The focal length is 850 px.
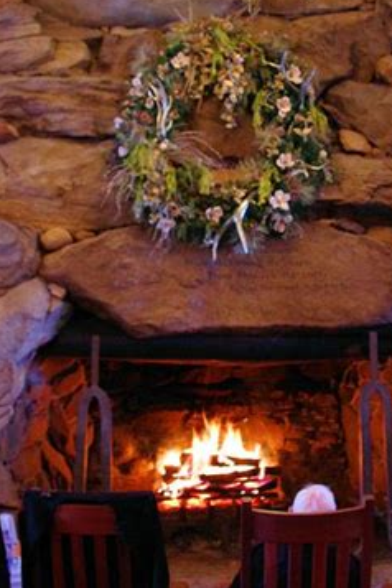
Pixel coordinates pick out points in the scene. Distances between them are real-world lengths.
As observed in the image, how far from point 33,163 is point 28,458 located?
149 cm

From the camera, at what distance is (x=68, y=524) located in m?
2.44

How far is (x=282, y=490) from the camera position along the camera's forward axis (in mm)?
5036

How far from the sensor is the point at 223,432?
5141mm

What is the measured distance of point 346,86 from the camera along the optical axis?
4309 millimetres

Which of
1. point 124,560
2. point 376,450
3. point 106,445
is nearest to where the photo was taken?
point 124,560

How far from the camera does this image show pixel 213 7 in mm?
4248

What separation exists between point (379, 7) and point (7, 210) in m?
2.16

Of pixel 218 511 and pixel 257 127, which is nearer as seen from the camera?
pixel 257 127

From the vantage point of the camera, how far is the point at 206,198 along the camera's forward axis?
390 centimetres

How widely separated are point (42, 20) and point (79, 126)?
2.10 feet

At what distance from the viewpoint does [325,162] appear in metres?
4.04

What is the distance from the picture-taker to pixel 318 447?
5116 millimetres

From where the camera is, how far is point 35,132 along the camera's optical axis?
4183mm

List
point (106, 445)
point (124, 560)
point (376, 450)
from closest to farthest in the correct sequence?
point (124, 560), point (106, 445), point (376, 450)

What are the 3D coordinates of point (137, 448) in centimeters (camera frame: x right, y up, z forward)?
(-34, -91, 507)

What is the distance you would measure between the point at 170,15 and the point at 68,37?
531mm

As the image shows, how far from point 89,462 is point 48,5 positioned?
98.4 inches

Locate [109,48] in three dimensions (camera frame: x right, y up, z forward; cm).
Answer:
(-44, 125, 427)

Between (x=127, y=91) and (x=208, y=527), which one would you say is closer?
(x=127, y=91)

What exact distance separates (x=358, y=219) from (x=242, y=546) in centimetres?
226

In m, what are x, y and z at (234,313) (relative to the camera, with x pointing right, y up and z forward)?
(0.18, -0.09, 4.01)

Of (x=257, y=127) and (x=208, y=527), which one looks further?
(x=208, y=527)
